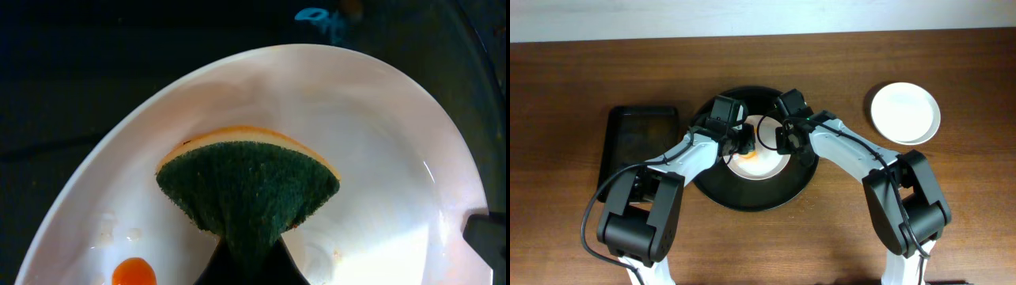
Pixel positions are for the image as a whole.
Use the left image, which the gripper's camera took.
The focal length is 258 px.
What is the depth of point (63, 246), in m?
0.080
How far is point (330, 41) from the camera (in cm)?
11.8
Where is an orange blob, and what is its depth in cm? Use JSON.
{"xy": [130, 271], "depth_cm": 8.9}
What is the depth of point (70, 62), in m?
0.084
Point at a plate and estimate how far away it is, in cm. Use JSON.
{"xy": [379, 159], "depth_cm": 11.7}
